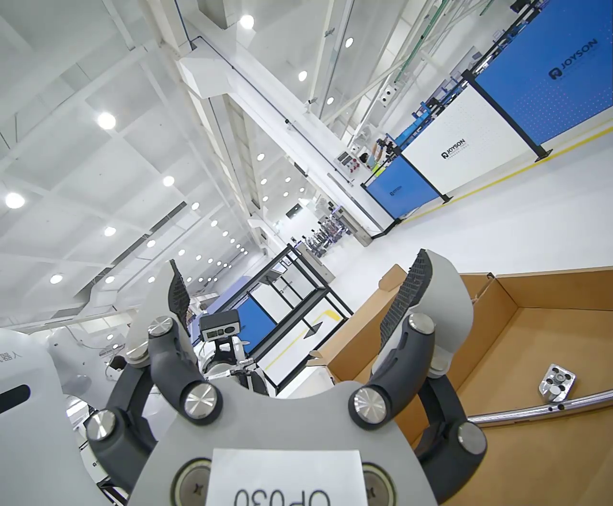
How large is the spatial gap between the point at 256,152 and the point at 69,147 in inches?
108.02

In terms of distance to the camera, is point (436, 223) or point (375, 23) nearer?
point (436, 223)

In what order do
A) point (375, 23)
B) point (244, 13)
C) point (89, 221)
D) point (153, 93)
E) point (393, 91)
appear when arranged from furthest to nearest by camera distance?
point (393, 91), point (375, 23), point (89, 221), point (153, 93), point (244, 13)

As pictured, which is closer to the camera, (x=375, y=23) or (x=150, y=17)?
(x=150, y=17)

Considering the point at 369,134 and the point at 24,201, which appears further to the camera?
the point at 369,134

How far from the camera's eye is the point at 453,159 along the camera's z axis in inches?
99.83

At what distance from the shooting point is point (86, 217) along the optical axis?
3344 millimetres

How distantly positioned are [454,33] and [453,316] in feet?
21.770

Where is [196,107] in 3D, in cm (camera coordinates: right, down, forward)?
(-121.6, -193.0, 313.1)

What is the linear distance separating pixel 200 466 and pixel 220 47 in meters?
3.353

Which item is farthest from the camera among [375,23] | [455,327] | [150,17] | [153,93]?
[375,23]

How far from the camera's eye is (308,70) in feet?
12.835

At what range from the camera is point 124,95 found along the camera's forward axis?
2.584 metres

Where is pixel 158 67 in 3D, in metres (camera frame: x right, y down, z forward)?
(-1.462, -2.112, 2.609)

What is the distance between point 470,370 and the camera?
1.055ft

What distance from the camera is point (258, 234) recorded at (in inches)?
234.31

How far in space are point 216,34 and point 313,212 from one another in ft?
12.072

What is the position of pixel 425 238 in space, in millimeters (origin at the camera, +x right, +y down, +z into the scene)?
(1650, -111, 2639)

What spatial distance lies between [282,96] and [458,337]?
10.775ft

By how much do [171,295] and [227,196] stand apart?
5730mm

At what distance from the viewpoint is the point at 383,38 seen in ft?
14.559

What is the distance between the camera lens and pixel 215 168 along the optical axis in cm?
456.8

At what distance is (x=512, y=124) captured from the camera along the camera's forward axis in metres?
1.788
